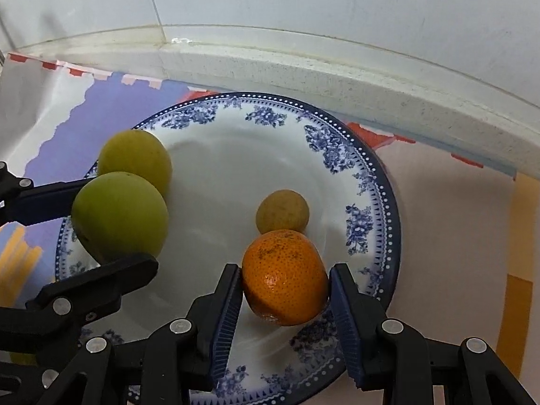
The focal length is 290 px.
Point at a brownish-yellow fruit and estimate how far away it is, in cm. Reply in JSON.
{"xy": [285, 208], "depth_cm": 14.7}
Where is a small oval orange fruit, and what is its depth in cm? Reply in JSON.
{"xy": [285, 282], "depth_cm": 10.3}
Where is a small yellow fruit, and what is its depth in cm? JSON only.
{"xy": [138, 152], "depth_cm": 15.0}
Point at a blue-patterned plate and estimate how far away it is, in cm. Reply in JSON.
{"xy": [235, 148], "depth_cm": 19.8}
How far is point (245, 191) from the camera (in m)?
0.179
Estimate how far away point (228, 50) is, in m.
0.204
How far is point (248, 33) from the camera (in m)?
0.194
